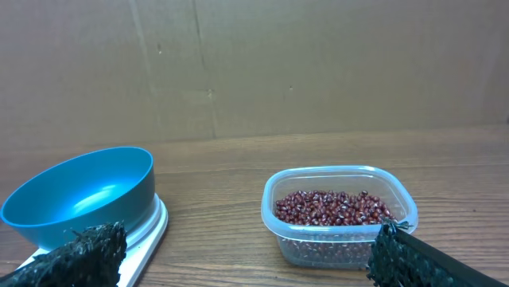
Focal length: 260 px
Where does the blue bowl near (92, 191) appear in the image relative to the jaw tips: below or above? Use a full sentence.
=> In the image, the blue bowl near (92, 191) is above the jaw tips.
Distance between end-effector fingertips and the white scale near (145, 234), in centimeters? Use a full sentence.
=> From the fingertips, the distance to the white scale near (145, 234) comes to 28.6 centimeters.
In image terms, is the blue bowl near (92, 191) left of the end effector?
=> Yes
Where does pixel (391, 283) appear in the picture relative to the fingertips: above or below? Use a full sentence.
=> In the picture, pixel (391, 283) is below the fingertips.
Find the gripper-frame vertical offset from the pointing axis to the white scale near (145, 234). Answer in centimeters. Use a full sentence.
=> The up/down offset of the white scale near (145, 234) from the tool axis, in the tool frame, is 17.4 centimeters down.
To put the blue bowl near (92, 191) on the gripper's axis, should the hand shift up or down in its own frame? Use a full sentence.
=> In gripper coordinates, the vertical direction toward the blue bowl near (92, 191) is down.
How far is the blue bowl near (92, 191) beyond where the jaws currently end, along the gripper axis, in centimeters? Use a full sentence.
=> Only counting the approach direction, the blue bowl near (92, 191) is forward of the fingertip plane by 24.9 centimeters.
